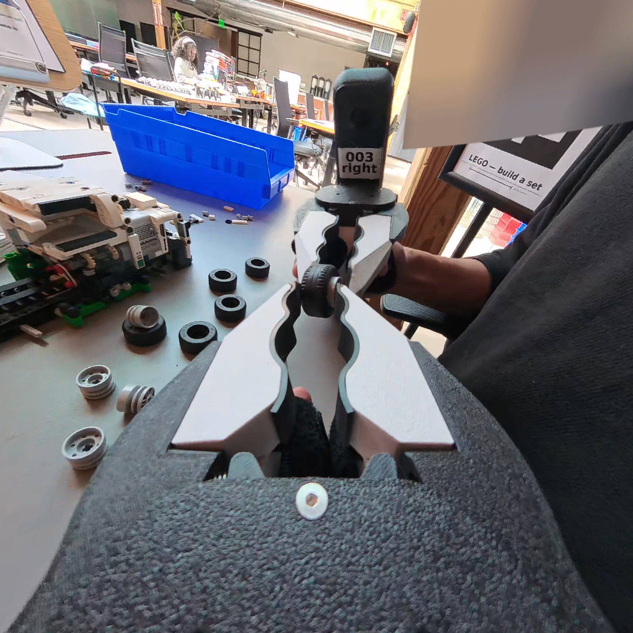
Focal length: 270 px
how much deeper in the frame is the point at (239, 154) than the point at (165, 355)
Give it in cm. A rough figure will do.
23
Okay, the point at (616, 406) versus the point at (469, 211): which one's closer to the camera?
point at (616, 406)
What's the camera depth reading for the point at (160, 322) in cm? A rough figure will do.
22
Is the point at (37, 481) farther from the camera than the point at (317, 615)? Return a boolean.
True
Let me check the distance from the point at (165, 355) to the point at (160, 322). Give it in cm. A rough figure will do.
3
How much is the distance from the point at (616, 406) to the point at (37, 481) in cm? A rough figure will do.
31
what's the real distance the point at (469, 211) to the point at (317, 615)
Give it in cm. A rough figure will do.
417
